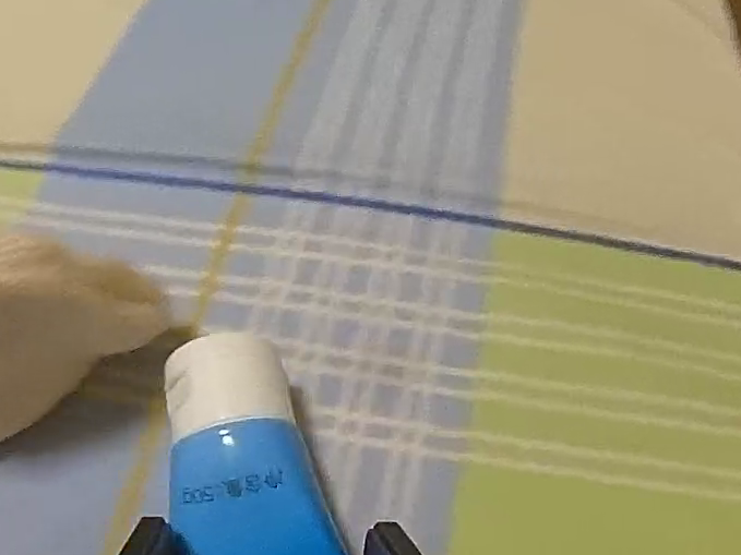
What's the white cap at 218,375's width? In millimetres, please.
Looks like 25 millimetres.
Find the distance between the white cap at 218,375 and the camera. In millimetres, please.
The camera is 159 millimetres from the white cap at 218,375.
